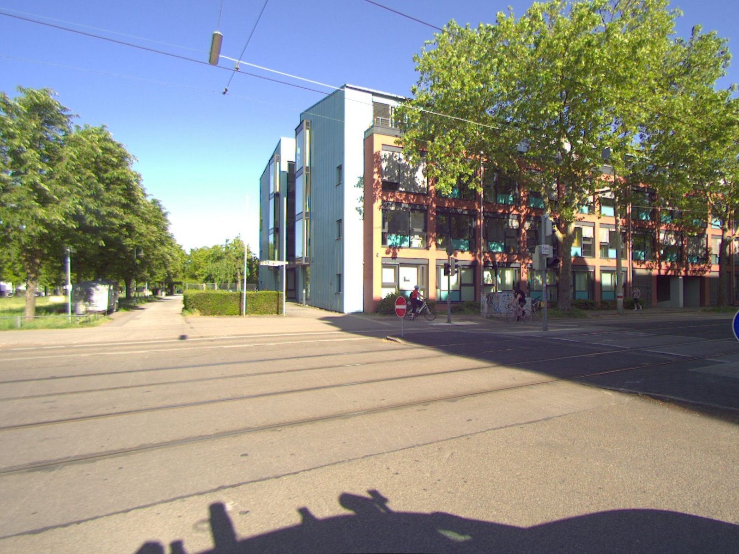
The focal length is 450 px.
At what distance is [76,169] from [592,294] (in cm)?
3323

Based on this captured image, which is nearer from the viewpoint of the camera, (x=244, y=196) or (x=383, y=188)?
(x=244, y=196)

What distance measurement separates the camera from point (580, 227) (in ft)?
112

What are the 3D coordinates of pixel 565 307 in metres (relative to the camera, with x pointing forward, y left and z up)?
(25.94, -11.43, -1.72)

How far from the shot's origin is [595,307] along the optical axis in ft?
104

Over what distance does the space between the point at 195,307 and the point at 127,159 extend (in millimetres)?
7631

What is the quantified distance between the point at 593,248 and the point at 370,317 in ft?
69.9

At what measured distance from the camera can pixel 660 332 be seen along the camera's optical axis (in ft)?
45.3

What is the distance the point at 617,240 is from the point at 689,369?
3204cm

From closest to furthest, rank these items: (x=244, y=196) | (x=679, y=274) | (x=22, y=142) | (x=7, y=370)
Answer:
(x=7, y=370) < (x=22, y=142) < (x=244, y=196) < (x=679, y=274)

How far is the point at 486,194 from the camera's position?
102 ft

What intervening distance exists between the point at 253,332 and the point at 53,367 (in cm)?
797

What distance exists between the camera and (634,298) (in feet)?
108

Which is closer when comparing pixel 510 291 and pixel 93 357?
pixel 93 357

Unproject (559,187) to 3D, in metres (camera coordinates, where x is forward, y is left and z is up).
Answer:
(32.91, -14.03, 6.32)

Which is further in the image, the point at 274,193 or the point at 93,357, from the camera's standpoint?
the point at 274,193

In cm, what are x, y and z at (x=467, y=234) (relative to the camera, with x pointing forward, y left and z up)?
(2959, -644, 271)

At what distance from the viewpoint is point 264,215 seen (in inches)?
1865

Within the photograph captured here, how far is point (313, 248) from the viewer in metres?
32.3

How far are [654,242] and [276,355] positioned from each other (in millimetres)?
38402

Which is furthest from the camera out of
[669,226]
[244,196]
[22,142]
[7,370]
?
[669,226]

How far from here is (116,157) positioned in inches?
790

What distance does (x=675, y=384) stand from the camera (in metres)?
6.22
